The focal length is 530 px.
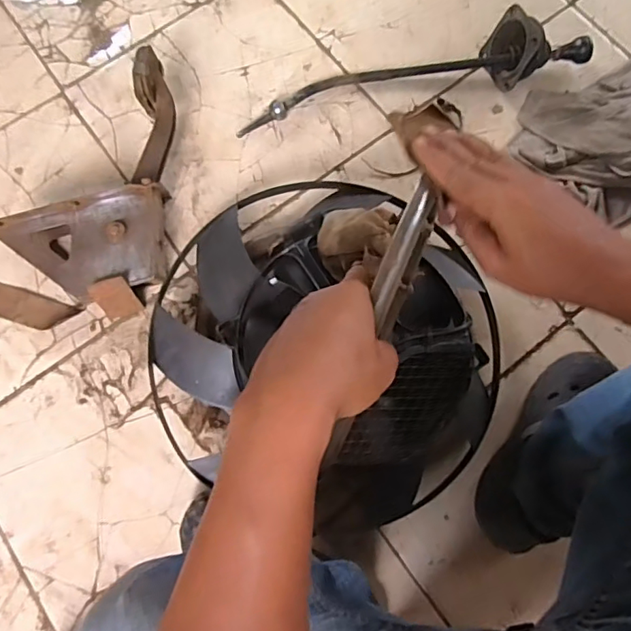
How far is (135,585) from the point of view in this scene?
324 millimetres

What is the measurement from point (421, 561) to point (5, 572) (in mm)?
536

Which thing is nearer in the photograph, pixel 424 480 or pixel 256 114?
pixel 424 480

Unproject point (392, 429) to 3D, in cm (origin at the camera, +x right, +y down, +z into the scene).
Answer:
(9.1, 13.2, 63.9)

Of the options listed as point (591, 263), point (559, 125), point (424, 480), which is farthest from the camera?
point (559, 125)

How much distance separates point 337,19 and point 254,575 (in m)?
0.884

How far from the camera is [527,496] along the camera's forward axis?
1.997 ft

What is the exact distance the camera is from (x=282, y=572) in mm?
254

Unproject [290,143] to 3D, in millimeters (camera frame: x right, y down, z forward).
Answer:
(-39, -281, 839)

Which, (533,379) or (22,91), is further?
(22,91)

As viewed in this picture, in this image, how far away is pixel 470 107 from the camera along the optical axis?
0.846m

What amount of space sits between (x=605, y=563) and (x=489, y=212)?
308mm

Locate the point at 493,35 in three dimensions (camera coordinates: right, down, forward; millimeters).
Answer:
(296, -464, 838)

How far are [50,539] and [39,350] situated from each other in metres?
0.253

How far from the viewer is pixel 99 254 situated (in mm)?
754

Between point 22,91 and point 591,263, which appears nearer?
point 591,263

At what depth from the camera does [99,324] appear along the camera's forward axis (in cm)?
78.6

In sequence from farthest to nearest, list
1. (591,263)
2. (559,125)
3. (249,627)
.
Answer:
(559,125) → (591,263) → (249,627)

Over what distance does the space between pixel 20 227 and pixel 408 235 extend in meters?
0.611

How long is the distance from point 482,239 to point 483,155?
0.066 metres

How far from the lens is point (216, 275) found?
73.1 centimetres

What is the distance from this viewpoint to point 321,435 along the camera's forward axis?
0.883 feet

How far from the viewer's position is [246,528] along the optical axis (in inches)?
10.01
